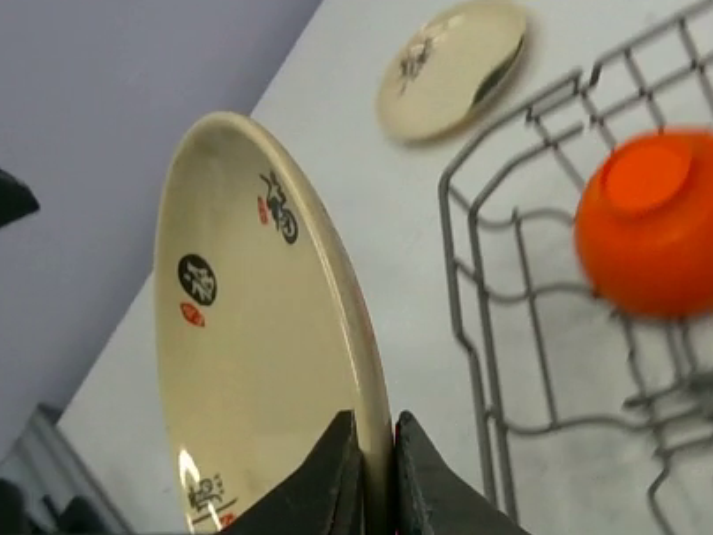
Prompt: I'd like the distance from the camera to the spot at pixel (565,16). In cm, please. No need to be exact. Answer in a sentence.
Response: The z-distance from the camera to the spot at pixel (565,16) is 56cm.

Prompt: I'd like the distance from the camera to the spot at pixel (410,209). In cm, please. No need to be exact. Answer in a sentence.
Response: The z-distance from the camera to the spot at pixel (410,209) is 56cm.

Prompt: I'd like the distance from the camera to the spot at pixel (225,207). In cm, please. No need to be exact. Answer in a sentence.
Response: The z-distance from the camera to the spot at pixel (225,207) is 20cm.

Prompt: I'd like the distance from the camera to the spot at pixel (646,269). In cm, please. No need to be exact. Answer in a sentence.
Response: The z-distance from the camera to the spot at pixel (646,269) is 35cm.

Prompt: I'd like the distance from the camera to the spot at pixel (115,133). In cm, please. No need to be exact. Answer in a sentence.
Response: The z-distance from the camera to the spot at pixel (115,133) is 79cm.

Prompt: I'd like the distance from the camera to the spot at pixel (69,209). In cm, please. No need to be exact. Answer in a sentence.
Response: The z-distance from the camera to the spot at pixel (69,209) is 78cm.

